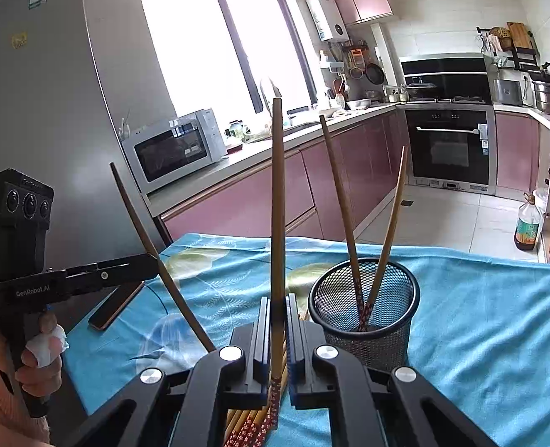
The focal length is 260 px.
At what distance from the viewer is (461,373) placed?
0.535 ft

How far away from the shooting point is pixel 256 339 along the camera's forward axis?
0.087 metres

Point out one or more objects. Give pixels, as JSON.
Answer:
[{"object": "tan chopstick", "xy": [278, 203]}, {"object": "black wire-mesh holder", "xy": [384, 348]}]

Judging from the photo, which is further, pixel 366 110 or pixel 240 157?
pixel 366 110

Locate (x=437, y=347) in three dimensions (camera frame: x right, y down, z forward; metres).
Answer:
(0.170, 0.125, 0.202)

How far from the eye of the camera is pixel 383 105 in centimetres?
201.7

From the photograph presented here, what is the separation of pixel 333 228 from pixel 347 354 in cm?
145.7

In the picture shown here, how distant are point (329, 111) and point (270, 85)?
21.07 inches

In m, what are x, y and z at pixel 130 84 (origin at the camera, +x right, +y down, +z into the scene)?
(-0.783, -0.778, 1.082)

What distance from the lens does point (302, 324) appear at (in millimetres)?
97

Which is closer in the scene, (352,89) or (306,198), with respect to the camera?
(306,198)

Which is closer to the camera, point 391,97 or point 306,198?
point 306,198

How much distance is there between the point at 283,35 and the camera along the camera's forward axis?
195.5 centimetres

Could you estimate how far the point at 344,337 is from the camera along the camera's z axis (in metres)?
0.158

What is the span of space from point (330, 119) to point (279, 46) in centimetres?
106.4

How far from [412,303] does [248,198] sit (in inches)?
36.07

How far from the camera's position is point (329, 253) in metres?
0.399

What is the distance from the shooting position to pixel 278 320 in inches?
4.39
